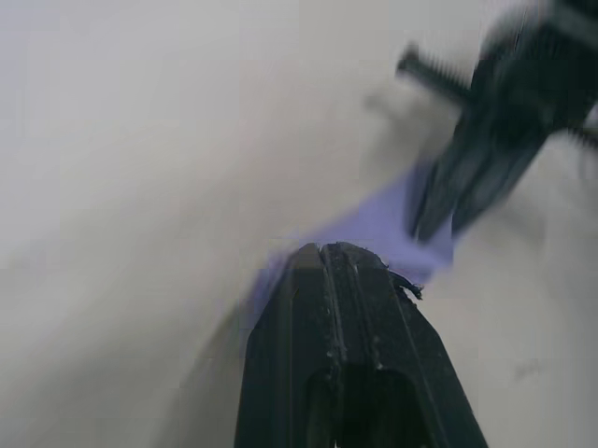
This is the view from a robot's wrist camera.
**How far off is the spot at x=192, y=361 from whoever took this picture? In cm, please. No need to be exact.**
11cm.

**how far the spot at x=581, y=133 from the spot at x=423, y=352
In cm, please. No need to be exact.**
14cm.

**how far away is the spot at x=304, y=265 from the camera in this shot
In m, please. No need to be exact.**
0.07m.

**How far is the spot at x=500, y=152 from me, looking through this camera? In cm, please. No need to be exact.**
14cm.

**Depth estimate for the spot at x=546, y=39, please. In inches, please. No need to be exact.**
5in.

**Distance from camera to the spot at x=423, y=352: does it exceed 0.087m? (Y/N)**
N.

